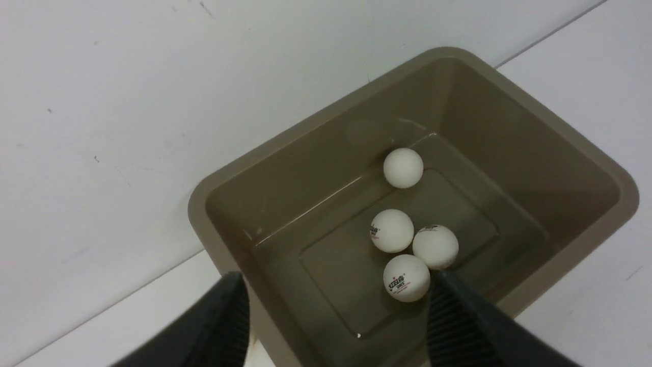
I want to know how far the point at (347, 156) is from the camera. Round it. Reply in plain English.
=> About 45 centimeters.
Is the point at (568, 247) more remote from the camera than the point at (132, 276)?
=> no
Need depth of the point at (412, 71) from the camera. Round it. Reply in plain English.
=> 43 centimeters.
